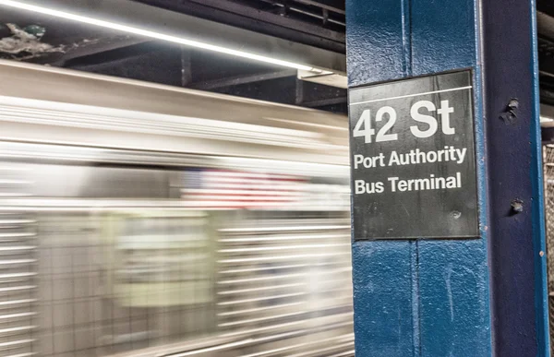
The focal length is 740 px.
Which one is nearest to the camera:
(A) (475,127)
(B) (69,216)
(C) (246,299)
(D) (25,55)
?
(A) (475,127)

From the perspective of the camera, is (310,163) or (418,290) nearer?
(418,290)

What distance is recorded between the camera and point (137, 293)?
393 centimetres

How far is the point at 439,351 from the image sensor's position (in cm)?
244

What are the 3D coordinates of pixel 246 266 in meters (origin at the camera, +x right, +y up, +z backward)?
(-0.18, -0.54, -4.52)

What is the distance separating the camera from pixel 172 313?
4090 mm

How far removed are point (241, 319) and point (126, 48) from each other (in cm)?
364

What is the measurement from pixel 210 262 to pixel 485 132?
7.27ft

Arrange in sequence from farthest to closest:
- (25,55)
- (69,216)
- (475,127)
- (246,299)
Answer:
(25,55) → (246,299) → (69,216) → (475,127)

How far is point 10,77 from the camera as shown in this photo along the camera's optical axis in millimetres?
3539

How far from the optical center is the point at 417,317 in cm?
249

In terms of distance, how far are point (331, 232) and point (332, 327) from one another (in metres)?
0.69

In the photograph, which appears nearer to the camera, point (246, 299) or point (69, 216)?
point (69, 216)

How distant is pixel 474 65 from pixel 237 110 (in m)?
2.45

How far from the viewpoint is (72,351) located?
3605 millimetres

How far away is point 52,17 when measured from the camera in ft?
19.5

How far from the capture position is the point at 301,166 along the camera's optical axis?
500 cm

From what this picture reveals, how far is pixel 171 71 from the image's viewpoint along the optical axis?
7363 mm

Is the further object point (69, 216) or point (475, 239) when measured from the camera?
point (69, 216)

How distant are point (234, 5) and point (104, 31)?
95.7 inches

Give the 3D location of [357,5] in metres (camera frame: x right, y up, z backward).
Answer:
(0.30, 0.64, -2.73)

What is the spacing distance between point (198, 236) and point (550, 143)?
4.42m

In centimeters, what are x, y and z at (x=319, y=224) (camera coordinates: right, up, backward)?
(30, -32, -516)
